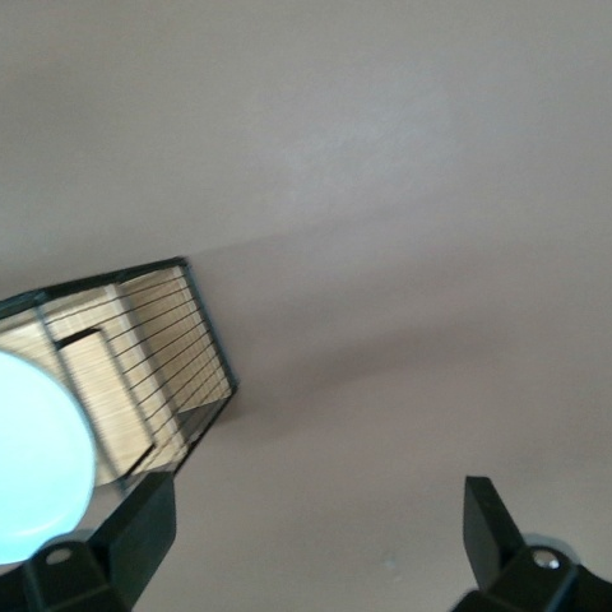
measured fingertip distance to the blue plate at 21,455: 35.8 cm
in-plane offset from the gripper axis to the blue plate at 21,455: left: 26.2 cm, down: 8.8 cm
